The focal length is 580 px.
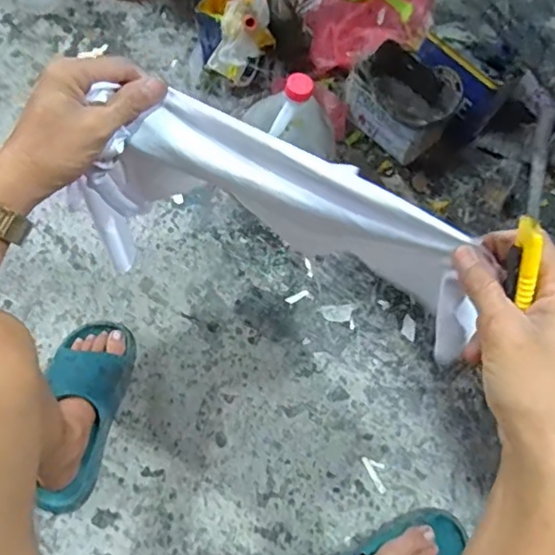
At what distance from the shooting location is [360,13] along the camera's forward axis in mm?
1063

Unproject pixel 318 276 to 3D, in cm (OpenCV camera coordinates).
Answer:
(6.8, -0.1, 95.8)

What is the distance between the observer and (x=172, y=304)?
923 millimetres

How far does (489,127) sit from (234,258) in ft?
1.757

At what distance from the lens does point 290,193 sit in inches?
15.92

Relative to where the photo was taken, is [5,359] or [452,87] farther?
[452,87]

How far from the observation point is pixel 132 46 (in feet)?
3.626

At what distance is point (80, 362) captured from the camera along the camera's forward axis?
81.0 cm

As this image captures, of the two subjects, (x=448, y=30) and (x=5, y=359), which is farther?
(x=448, y=30)

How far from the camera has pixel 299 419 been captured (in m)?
0.876

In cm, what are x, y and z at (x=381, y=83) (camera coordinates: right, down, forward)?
(19.1, -36.0, 107.4)

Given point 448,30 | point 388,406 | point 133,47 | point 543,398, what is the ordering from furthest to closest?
point 133,47 > point 448,30 > point 388,406 > point 543,398

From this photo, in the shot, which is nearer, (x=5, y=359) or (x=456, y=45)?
(x=5, y=359)

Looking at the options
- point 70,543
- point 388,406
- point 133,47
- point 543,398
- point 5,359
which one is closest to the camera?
point 543,398

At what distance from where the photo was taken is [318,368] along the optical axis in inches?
35.65

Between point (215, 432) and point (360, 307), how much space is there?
304 millimetres

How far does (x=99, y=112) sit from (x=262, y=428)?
594mm

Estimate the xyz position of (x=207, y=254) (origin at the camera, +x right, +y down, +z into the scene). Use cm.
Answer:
(-11.7, -3.9, 96.0)

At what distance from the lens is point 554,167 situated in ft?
3.470

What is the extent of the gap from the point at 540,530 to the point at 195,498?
2.007 ft

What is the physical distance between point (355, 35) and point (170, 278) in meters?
0.551

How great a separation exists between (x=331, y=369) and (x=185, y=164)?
22.02 inches

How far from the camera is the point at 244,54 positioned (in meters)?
0.929
